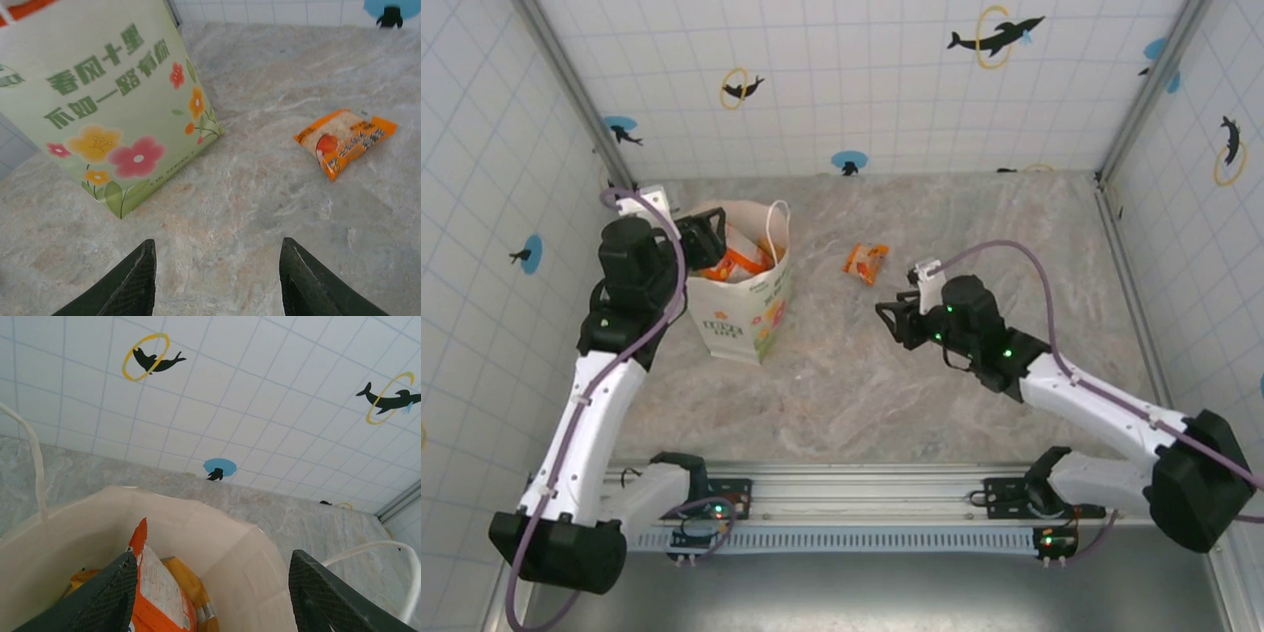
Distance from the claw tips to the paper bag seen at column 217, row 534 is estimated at 6.2 inches.
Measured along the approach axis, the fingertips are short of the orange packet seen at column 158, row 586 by 3.1 inches.
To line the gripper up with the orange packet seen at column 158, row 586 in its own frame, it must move 4.3 inches down.
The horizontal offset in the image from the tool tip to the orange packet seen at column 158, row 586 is 1.8 inches left.
